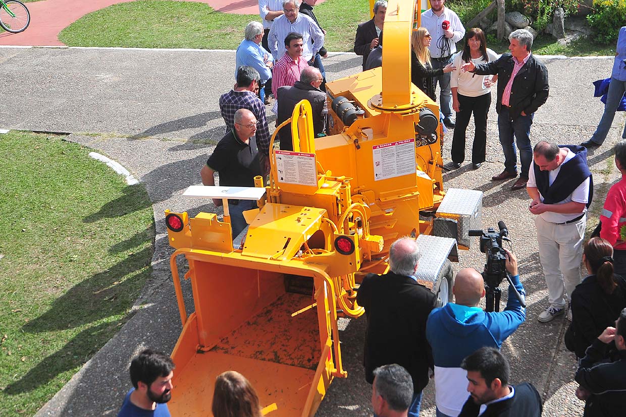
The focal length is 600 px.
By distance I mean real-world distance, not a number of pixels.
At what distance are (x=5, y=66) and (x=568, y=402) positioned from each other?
47.0 feet

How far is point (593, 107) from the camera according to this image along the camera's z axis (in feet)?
32.2

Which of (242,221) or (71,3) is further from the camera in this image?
(71,3)

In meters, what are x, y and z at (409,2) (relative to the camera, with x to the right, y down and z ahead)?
(0.89, -1.91, 5.57)

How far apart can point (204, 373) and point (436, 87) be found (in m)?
7.84

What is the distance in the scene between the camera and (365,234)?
514cm

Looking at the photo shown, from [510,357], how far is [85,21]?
16.3 m

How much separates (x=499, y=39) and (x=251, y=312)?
31.9ft

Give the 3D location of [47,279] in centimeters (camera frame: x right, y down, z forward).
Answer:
(-296, 79, 673)

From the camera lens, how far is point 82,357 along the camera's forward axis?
18.3 feet

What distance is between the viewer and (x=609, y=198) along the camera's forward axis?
4.86 meters

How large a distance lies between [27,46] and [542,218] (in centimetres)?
1480

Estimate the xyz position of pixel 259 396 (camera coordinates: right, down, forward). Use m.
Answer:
(-0.40, 1.42, 4.53)

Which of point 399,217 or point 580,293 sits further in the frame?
point 399,217

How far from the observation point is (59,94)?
12.5 m

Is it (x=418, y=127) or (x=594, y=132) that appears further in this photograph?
(x=594, y=132)

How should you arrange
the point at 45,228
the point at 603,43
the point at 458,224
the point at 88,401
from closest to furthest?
the point at 88,401 → the point at 458,224 → the point at 45,228 → the point at 603,43

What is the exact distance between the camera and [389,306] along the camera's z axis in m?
4.02

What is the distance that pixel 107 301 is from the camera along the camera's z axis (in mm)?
6309

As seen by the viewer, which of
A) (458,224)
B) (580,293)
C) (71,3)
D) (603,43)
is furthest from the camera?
(71,3)

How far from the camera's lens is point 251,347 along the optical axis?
5.00m

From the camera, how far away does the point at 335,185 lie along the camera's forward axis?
4.96 meters

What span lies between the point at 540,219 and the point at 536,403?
2.48 meters
